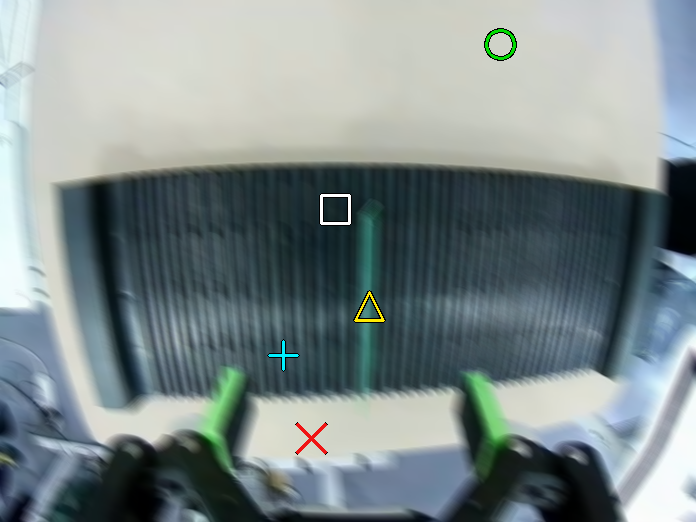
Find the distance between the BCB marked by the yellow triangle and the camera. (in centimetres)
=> 28.0
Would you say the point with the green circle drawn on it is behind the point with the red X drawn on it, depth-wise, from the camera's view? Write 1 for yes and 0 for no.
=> 0
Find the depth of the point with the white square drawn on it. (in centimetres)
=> 26.0
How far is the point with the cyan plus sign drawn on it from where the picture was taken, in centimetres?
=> 28.6
